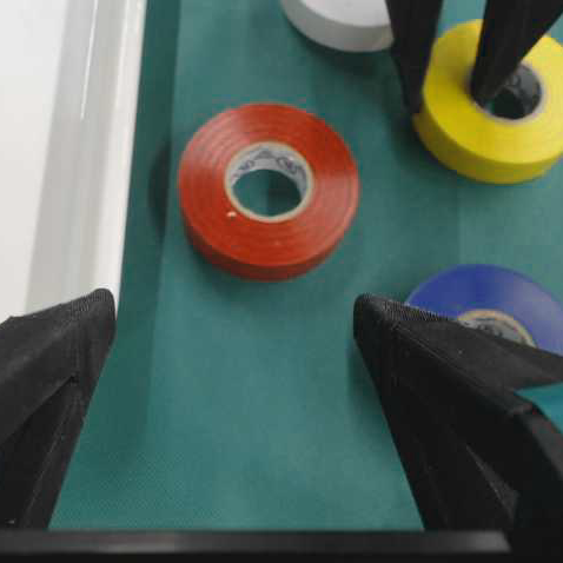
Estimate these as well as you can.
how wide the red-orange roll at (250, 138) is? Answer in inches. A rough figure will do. 3 in
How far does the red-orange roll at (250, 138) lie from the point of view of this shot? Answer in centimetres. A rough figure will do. 31 cm
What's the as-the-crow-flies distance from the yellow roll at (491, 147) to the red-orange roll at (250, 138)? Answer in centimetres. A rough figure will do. 10 cm
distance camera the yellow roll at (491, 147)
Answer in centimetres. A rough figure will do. 31 cm
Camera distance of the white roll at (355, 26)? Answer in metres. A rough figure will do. 0.34 m
